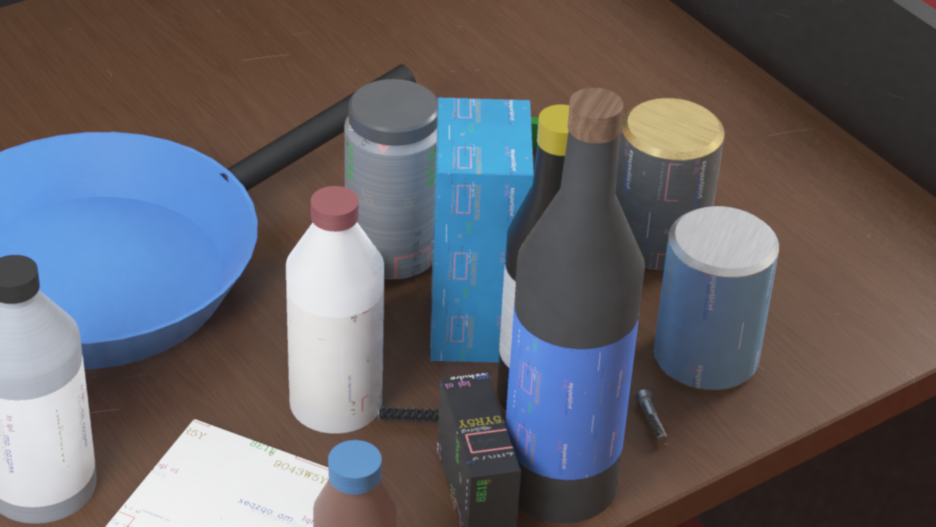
<question>camera to the bottle near (x=575, y=328) distance pls
I need it in meters.</question>
<answer>It's about 1.16 m away.</answer>
<question>How far are pixel (x=82, y=331) and the bottle near (x=575, y=328) from each other? I need it in meters.</question>
<answer>It's about 0.40 m.</answer>
<question>Tell which is farther away: the jar near (x=394, y=170) or pixel (x=686, y=524).</question>
<answer>Looks like pixel (x=686, y=524).</answer>
<question>What is the depth value of the bolt near (x=651, y=414)? I need it in meters.</question>
<answer>Close to 1.33 m.</answer>
<question>Estimate how far the bolt near (x=651, y=414) lies from the can near (x=715, y=297) in the physical scene. I need it in meters.</question>
<answer>0.09 m</answer>
<question>Can you tell if the can near (x=715, y=297) is more than 2.5 m away from the camera? Return a boolean.</question>
<answer>False</answer>
<question>How far off is pixel (x=99, y=481) from the jar near (x=394, y=170)? I need it in meters.</question>
<answer>roughly 0.29 m</answer>
<question>In this picture, how far from the camera is pixel (x=82, y=331)? I need it in meters.</question>
<answer>Around 1.38 m.</answer>
